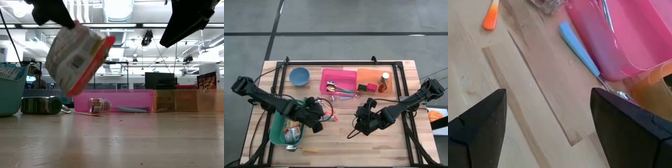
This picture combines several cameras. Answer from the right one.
Operator: What's the approach distance from the fingertips to the blue-handled utensil near <577, 51>?
Options: 7.3in | 1.1in | 3.9in | 2.0in
Robot: 7.3in
Operator: I'm aiming for the blue-handled utensil near <577, 51>: left or right from here?
Options: right | left
Robot: right
